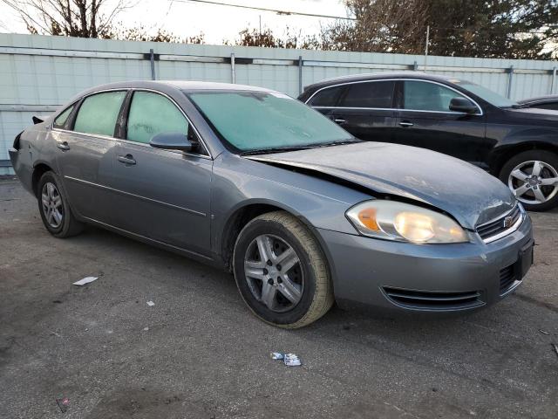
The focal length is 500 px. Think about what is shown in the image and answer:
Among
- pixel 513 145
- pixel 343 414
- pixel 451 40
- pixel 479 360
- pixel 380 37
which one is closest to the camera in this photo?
pixel 343 414

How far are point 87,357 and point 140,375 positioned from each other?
40 cm

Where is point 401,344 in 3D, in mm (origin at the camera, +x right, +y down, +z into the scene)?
(714, 785, 2904)

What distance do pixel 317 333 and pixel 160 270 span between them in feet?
5.47

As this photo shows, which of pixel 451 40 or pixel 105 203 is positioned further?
pixel 451 40

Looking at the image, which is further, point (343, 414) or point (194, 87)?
point (194, 87)

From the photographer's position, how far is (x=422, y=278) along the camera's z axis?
2557 mm

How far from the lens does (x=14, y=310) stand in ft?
11.1

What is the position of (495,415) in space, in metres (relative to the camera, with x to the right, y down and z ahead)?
(0.97, 0.93, 2.24)

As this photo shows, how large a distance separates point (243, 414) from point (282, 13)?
2555 centimetres

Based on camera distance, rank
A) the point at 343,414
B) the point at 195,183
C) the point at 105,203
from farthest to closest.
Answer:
1. the point at 105,203
2. the point at 195,183
3. the point at 343,414

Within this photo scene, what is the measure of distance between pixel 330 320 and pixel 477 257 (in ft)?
3.36

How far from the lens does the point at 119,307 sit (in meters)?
3.41

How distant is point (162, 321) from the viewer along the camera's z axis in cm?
319

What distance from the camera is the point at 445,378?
8.35 feet

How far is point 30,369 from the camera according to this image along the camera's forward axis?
264 cm

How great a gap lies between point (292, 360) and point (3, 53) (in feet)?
28.9

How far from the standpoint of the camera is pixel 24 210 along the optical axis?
638 centimetres

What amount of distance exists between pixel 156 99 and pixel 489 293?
2739 mm

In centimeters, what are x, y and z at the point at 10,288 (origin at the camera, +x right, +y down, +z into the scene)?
(-203, 60, 378)

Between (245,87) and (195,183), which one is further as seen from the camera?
(245,87)

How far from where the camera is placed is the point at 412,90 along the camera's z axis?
6.56 meters

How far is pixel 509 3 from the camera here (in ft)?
99.3
